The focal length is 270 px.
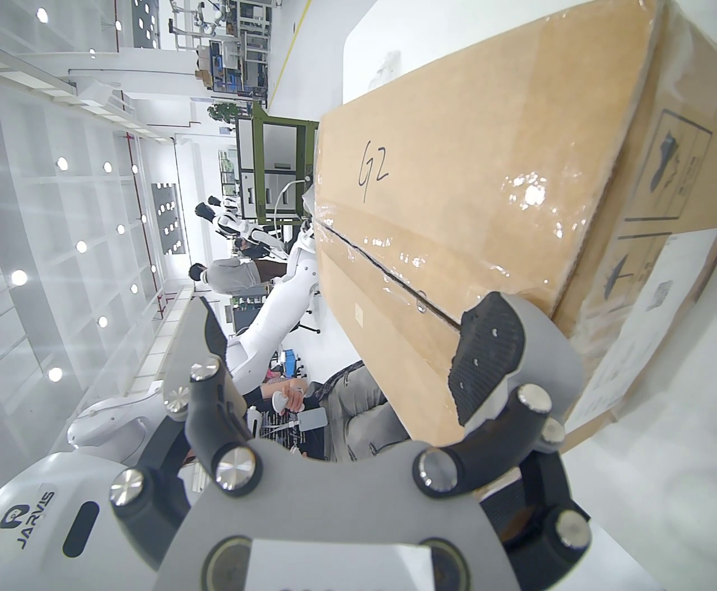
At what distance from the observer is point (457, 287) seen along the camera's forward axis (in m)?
0.13

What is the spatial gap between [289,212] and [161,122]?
616.7cm

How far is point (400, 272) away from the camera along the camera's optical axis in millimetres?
183

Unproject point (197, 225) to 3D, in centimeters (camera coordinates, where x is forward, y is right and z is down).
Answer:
(616.2, -351.7, -141.5)

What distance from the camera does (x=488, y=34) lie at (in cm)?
26.3

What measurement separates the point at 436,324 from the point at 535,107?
0.11m

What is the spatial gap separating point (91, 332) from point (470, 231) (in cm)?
636.6

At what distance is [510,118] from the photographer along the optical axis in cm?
9.4

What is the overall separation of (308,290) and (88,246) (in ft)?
20.30

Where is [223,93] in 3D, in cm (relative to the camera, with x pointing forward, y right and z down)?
(529.3, -257.0, -398.1)

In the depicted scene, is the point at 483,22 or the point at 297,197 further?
the point at 297,197

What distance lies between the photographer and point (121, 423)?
1.572 feet

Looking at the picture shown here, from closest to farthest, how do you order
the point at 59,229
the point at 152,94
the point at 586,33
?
1. the point at 586,33
2. the point at 59,229
3. the point at 152,94

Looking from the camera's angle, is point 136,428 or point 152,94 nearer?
point 136,428

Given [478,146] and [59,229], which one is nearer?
[478,146]

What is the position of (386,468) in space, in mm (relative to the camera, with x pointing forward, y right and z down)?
(55, 8, 38)

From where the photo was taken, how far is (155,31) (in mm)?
4901

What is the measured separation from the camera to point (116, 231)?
5.34m

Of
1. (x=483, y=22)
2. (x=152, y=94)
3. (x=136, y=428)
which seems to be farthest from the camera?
(x=152, y=94)

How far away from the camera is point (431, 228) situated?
14.5cm

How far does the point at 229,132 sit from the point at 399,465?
288.43 inches

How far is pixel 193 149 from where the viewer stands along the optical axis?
5.90 metres
